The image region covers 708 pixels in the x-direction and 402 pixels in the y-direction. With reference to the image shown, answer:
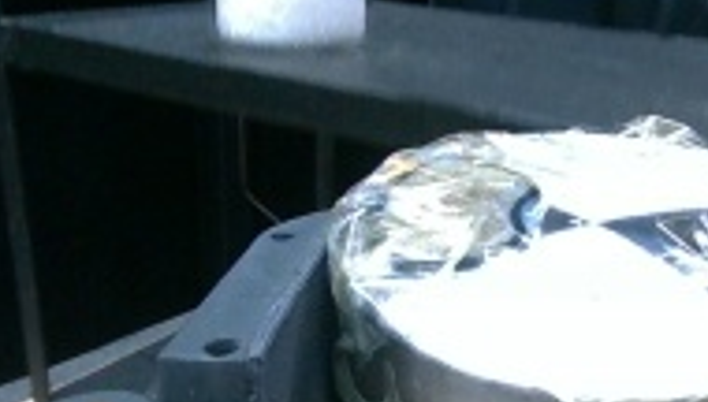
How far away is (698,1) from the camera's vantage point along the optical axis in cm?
205.6

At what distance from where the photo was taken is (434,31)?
1.182 ft

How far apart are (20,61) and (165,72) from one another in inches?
3.16

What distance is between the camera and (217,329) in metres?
0.077

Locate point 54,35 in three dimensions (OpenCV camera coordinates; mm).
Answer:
(-108, -61, 324)

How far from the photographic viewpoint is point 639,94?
0.817 feet

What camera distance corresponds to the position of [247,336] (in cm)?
7.5

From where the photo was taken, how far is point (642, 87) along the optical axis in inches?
10.15

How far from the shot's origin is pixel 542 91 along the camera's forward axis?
9.62 inches

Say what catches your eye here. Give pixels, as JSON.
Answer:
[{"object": "lidded jar", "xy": [594, 340]}]

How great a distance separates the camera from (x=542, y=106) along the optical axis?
0.737 feet

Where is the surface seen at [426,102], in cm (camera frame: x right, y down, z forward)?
(2.1, -2.8, 22.7)
